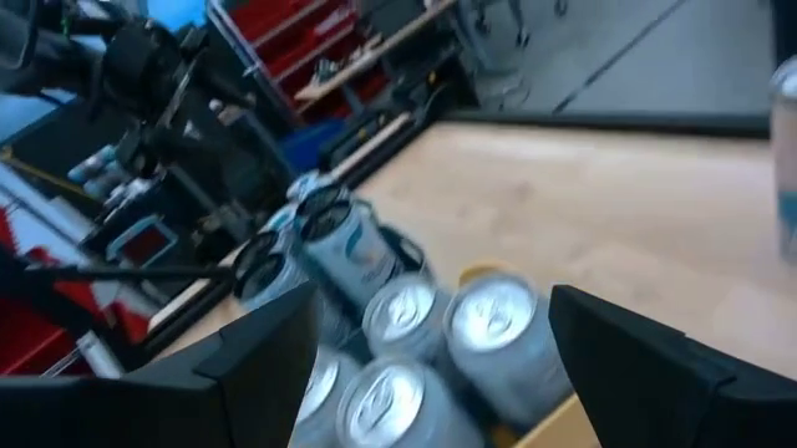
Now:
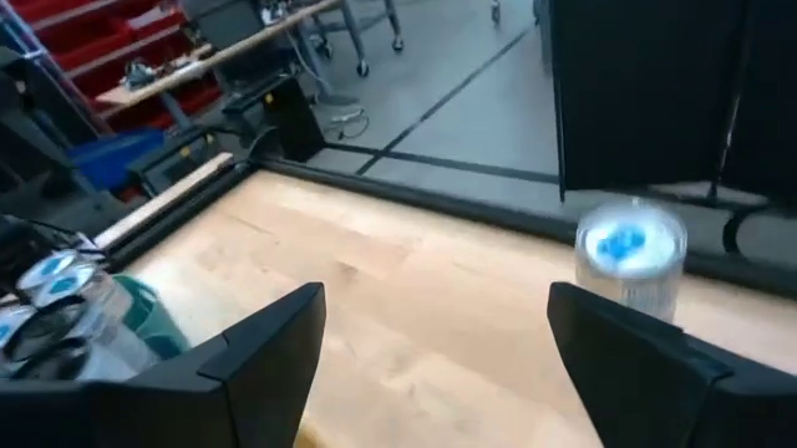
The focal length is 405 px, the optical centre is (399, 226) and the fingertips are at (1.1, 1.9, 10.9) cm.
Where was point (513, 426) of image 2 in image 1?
[697, 294]
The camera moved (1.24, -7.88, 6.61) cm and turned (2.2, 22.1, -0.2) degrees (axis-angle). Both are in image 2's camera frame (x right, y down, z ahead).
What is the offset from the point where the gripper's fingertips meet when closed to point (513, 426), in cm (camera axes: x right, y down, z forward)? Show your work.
Same point in image 1: (697, 294)
Lens distortion: small
Corrected for the turn = (697, 294) rotated by (-2.2, -22.1, 0.2) degrees = (503, 298)
Disparity in y = 298 - 426 = -128 px
Pixels from centre = 298 - 226 = 72 px
Depth = (focal length * move down - pixels from centre * move ahead) / disparity = (405 * (-7.88) - 72 * 6.61) / (-128) = (-3191.4 - 475.92) / (-128) = -3667.32 / (-128) = 28.7 cm
Right of the camera: about 8.2 cm
Down from the camera: about 14.3 cm
Offset = (right, down, depth) - fingertips = (8.2, 14.3, 28.7) - (1.1, 1.9, 10.9) = (7.1, 12.4, 17.8) cm
Would the fingertips close on that exact spot? no
